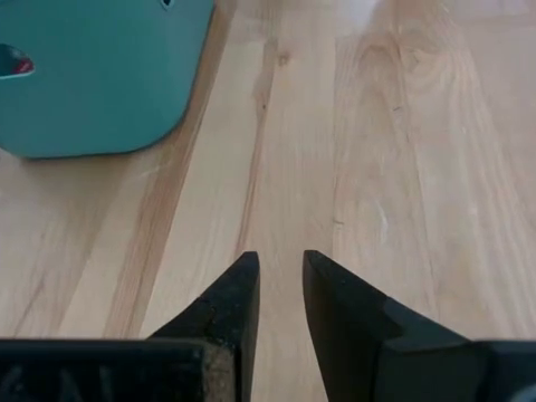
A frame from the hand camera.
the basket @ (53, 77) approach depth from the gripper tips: 10.2 centimetres
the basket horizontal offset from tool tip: 11.1 centimetres to the left
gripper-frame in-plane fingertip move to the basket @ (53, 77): 11.1 centimetres to the left / 5.1 centimetres up
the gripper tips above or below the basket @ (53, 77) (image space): below
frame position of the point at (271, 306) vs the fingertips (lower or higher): lower
